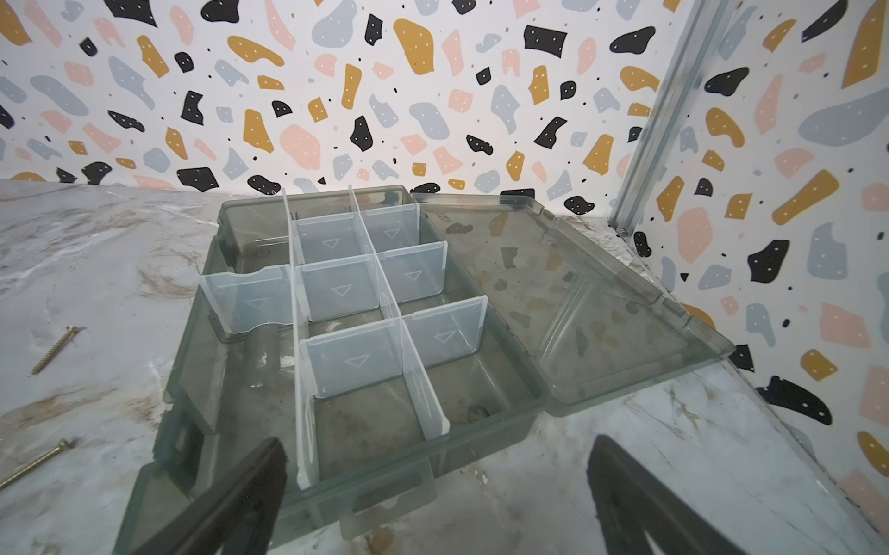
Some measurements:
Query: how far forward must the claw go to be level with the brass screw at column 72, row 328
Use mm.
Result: Roughly 145 millimetres.
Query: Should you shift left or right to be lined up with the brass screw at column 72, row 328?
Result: Left!
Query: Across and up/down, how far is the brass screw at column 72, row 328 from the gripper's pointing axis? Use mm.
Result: To line the gripper up with the brass screw at column 72, row 328 in its own frame, it should move 288 millimetres left and 59 millimetres down.
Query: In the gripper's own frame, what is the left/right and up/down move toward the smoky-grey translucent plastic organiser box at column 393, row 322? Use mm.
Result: To center the smoky-grey translucent plastic organiser box at column 393, row 322 on the tool axis, the gripper moves 27 millimetres left and 28 millimetres down.
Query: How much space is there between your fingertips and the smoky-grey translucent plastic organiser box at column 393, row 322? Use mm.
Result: About 113 millimetres from the smoky-grey translucent plastic organiser box at column 393, row 322.
